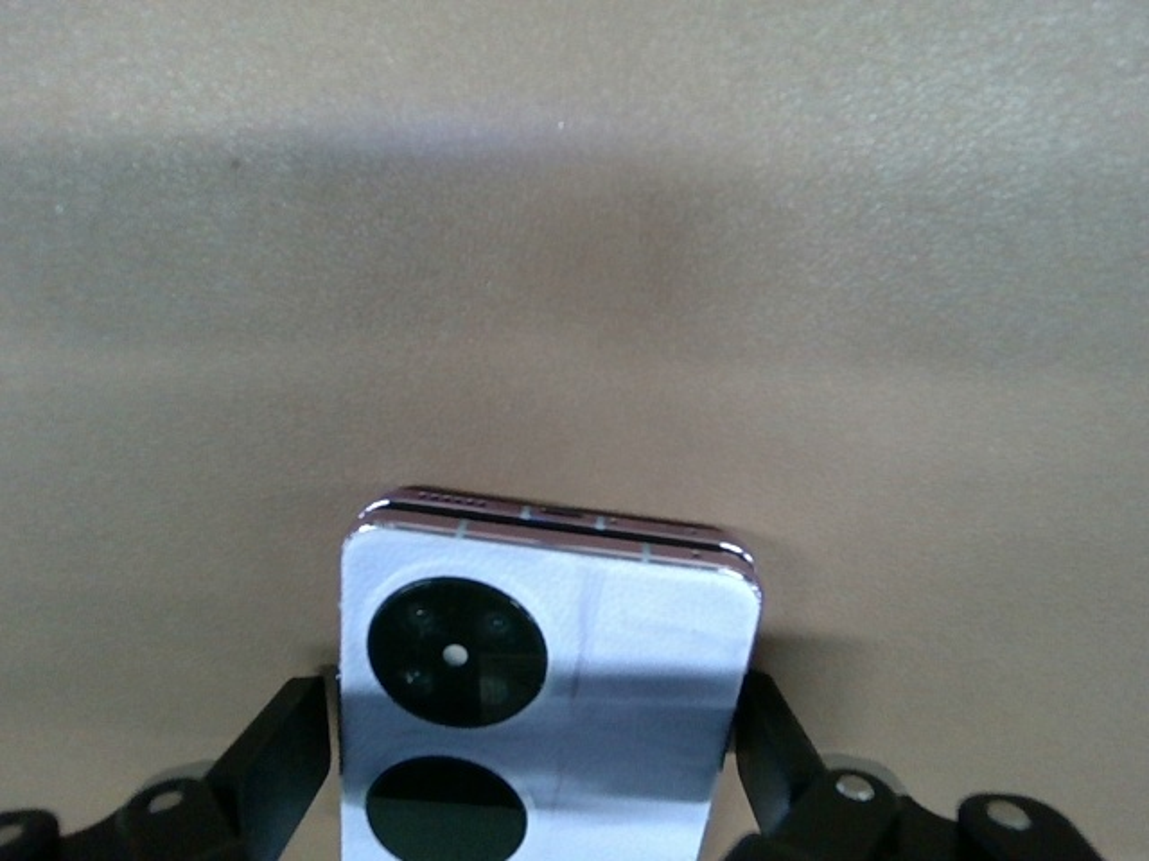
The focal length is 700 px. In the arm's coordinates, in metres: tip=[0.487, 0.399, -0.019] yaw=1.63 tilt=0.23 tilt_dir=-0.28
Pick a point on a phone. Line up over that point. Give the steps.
Phone: at (544, 659)
Where the gripper would land: (533, 685)
Error right in the picture: about 0.007 m
Error up in the picture: about 0.029 m
Picture right, in the arm's axes = (cos(yaw), sin(yaw)) = (cos(1.63), sin(1.63)) = (-0.059, 0.998)
Picture up, in the arm's axes = (-sin(yaw), cos(yaw)) = (-0.998, -0.059)
Move = error right * picture right + error up * picture up = 0.007 * (-0.059, 0.998) + 0.029 * (-0.998, -0.059) = (-0.029, 0.005) m
Goal = tip + move = (0.487, 0.399) + (-0.029, 0.005) = (0.458, 0.404) m
Length of the move = sqrt((-0.029)^2 + 0.005^2) = 0.029 m
Lined up to begin with (within 0.02 m)? 0.029 >= 0.02, so no
